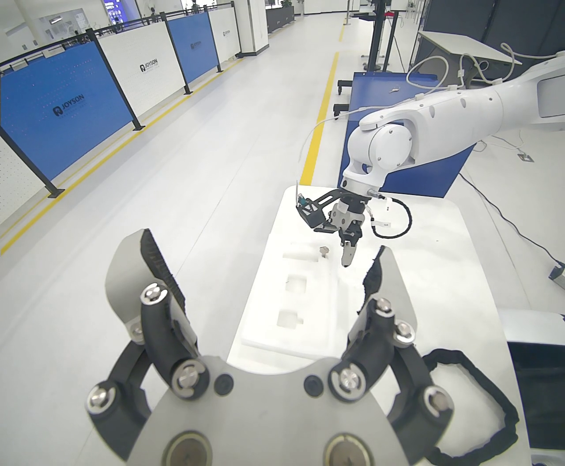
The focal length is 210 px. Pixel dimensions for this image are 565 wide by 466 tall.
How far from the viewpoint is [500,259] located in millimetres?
1190

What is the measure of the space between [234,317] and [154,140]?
257.7 cm

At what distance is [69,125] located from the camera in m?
2.107

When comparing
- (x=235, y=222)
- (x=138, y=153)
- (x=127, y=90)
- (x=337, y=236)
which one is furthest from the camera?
(x=127, y=90)

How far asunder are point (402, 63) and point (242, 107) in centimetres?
287.8

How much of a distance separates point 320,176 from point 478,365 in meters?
1.633

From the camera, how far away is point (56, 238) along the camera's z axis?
5.409ft

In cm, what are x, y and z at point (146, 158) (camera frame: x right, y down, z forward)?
(-140.7, -89.0, 234.8)

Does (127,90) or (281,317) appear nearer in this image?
(281,317)

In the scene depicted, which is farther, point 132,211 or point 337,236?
point 132,211

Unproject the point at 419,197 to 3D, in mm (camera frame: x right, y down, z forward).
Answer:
(528, -138, 727)

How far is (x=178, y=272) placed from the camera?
132.5 centimetres

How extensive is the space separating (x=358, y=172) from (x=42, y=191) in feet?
10.140

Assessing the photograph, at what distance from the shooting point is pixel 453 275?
0.531 meters

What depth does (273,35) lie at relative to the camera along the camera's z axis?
6.389 metres

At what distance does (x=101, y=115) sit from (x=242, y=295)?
288.5 cm

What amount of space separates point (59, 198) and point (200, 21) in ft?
13.352

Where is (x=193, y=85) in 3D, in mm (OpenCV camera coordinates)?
(-1523, -2982, 4038)

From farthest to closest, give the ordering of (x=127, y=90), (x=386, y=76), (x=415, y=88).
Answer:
(x=127, y=90)
(x=386, y=76)
(x=415, y=88)

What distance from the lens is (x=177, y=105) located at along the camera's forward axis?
11.170ft

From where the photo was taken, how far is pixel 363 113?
72.2 cm

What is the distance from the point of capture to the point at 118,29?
2.412 metres

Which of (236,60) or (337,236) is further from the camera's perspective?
(236,60)
